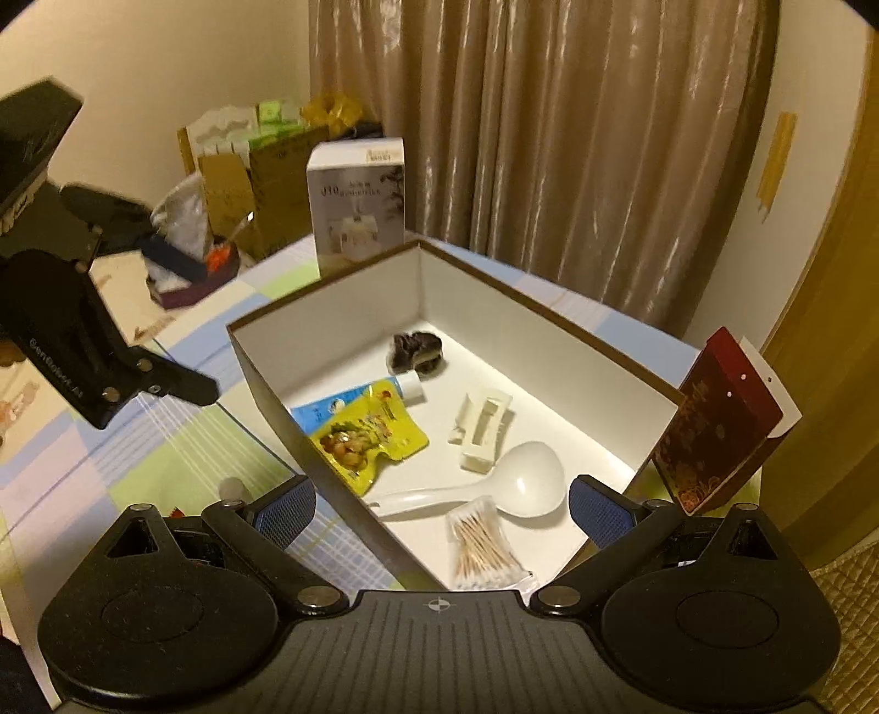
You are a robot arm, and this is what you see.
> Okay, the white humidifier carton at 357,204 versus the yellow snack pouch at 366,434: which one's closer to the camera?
yellow snack pouch
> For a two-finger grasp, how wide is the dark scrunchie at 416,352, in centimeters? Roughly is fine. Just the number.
6
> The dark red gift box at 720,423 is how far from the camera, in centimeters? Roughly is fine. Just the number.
28
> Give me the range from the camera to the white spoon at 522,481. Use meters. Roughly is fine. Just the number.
0.35
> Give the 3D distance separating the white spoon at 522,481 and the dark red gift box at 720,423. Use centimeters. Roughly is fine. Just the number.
18
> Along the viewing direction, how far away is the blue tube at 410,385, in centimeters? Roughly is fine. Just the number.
43
